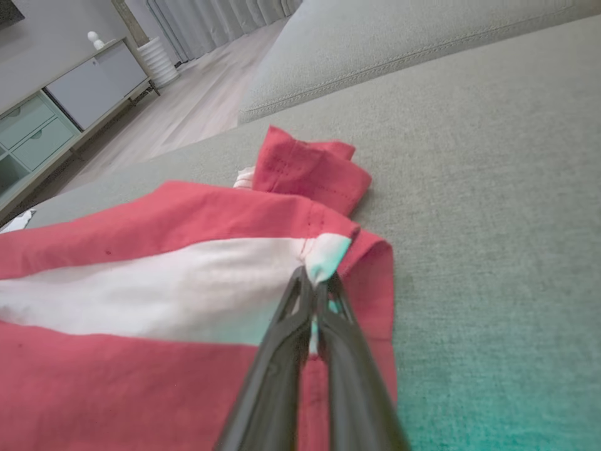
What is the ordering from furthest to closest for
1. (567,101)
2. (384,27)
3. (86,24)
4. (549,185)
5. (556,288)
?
(86,24) > (384,27) > (567,101) > (549,185) > (556,288)

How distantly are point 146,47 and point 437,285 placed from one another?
348.5 cm

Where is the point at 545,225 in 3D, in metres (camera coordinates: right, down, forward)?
(0.095, 0.000, 0.115)

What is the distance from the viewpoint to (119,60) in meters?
2.510

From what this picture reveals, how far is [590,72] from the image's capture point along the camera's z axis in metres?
0.174

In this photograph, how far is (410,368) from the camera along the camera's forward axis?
9.9 centimetres

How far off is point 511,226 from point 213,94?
226.0 centimetres

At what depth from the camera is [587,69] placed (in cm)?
17.6

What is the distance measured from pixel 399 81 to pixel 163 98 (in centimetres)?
288.2

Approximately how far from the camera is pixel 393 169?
172mm

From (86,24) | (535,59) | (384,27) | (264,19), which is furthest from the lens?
(264,19)

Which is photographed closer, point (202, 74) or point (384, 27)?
point (384, 27)

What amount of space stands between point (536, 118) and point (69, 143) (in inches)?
99.45

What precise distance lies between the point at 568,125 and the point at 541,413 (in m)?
0.139

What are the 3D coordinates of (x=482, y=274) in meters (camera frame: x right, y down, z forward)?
(0.068, 0.018, 0.111)

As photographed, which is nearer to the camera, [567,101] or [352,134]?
[567,101]

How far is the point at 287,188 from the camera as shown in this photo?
0.499ft

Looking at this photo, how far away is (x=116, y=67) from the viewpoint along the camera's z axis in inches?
97.38

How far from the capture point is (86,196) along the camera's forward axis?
37.3 cm

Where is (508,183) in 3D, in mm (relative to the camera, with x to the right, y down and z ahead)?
(93, -19, 135)

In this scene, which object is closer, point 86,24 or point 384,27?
point 384,27

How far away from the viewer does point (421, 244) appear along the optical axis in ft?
0.426

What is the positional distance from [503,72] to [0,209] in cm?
225.8
